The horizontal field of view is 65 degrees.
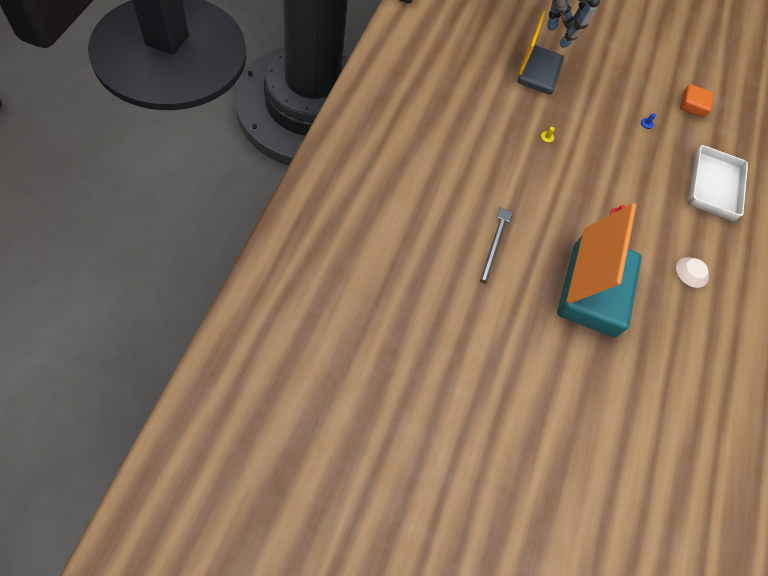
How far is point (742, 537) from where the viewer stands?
32.17 inches

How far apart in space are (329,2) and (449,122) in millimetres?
667

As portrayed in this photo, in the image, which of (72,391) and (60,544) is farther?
(72,391)

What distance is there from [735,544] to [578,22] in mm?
845

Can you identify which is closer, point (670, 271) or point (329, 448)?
point (329, 448)

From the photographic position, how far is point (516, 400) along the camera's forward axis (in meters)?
0.861

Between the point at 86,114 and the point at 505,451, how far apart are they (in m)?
1.661

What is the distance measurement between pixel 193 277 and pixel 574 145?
1060 millimetres

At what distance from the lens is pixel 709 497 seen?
836mm

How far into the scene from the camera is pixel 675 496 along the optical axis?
830 millimetres

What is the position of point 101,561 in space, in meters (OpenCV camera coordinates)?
(-0.330, 0.319, 0.708)

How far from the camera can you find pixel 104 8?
6.718 feet

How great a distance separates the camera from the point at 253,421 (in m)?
0.801

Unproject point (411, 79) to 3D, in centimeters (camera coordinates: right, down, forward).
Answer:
(5.0, -38.0, 110.6)

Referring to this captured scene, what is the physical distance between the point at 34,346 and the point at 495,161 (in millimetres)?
1226

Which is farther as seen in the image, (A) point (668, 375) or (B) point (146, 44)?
(B) point (146, 44)

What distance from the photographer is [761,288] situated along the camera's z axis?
39.44 inches

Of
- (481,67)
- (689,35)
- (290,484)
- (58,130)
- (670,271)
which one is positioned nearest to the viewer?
(290,484)

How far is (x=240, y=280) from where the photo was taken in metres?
0.887

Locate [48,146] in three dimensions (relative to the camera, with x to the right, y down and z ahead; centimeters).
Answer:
(-98.6, -41.6, 178.3)

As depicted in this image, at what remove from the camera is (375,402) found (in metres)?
0.834

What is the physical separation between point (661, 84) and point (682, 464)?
0.737m

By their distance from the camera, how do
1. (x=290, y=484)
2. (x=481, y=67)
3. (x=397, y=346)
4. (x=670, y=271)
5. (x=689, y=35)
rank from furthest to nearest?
(x=689, y=35) → (x=481, y=67) → (x=670, y=271) → (x=397, y=346) → (x=290, y=484)
